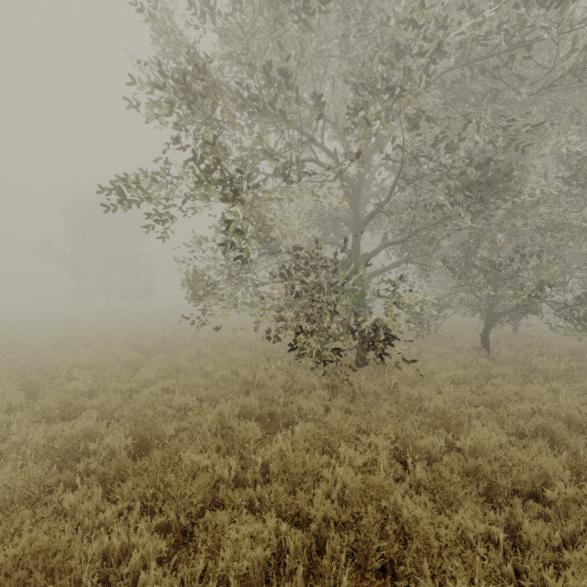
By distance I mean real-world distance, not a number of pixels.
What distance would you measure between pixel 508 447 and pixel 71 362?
11886 mm

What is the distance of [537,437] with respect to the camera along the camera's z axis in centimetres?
538

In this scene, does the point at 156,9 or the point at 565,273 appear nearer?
the point at 156,9

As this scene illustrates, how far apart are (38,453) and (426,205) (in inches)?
377

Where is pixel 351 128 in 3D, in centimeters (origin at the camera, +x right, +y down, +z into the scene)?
(138, -389, 693)

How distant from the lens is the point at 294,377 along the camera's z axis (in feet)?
25.2

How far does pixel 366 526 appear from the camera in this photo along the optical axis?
321cm

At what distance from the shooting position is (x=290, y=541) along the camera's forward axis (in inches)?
122

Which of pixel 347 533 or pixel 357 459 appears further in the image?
pixel 357 459

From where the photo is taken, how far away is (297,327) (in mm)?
7062

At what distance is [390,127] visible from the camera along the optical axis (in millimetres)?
5125

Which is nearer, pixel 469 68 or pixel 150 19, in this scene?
pixel 150 19

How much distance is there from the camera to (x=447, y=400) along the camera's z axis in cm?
635

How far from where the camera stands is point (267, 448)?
5.00 m

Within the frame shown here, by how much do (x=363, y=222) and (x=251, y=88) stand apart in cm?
510

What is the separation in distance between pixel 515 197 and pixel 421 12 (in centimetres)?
523

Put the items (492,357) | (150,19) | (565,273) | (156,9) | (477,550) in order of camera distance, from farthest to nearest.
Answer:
(492,357) > (565,273) > (150,19) > (156,9) > (477,550)

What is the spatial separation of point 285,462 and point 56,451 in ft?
11.6

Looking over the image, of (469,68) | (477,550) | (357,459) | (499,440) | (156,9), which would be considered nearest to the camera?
(477,550)

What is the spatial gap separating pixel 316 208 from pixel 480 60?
7492mm

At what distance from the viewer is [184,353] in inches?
441

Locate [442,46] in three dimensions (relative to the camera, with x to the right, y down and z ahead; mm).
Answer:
(2708, -4491, 5332)
